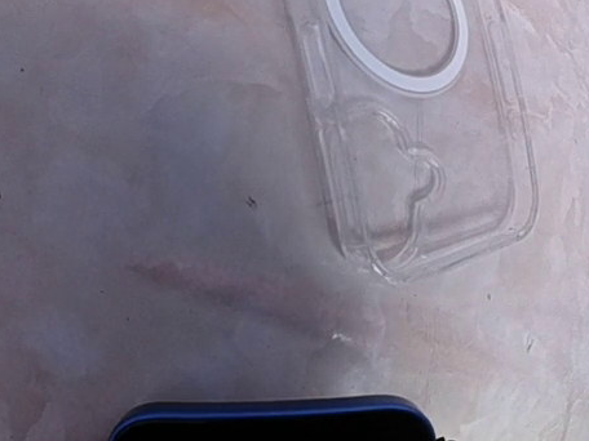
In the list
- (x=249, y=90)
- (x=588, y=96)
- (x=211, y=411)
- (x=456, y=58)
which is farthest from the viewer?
(x=588, y=96)

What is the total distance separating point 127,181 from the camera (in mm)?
93

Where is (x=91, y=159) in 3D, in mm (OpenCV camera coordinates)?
(-43, -13, 89)

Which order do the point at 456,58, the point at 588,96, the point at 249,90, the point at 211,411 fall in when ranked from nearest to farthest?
the point at 211,411, the point at 249,90, the point at 456,58, the point at 588,96

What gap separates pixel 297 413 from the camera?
0.084 metres

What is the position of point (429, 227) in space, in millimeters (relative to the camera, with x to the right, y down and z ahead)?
(39, 2, 130)

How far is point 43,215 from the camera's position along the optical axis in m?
0.085

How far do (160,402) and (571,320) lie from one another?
17.1 centimetres

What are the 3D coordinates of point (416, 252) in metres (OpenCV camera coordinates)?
(0.035, 0.009, 0.128)

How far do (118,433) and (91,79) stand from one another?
2.94 inches

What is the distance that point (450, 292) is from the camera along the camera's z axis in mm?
135

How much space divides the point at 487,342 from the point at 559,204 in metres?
0.065

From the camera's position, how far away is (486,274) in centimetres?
14.3

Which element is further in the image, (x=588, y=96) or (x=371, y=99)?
(x=588, y=96)

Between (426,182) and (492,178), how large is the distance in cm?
3.1

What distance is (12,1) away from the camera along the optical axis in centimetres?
7.9

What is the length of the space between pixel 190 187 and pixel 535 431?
0.177 m

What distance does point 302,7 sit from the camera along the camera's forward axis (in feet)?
0.360

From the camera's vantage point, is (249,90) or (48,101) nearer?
(48,101)

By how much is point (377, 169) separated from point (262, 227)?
1.43 inches

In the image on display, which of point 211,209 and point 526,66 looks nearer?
point 211,209

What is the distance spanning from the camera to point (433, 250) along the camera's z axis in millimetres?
131

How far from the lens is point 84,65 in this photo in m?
0.087
